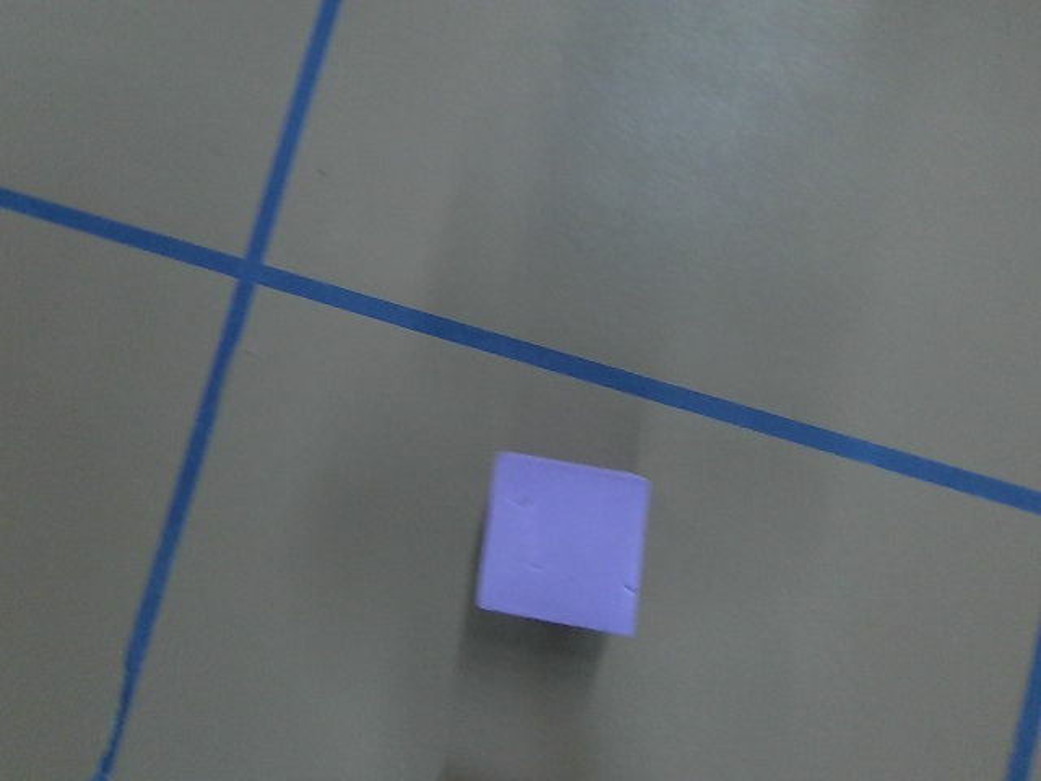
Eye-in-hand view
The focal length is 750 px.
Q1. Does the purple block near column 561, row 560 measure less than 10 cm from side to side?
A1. Yes.

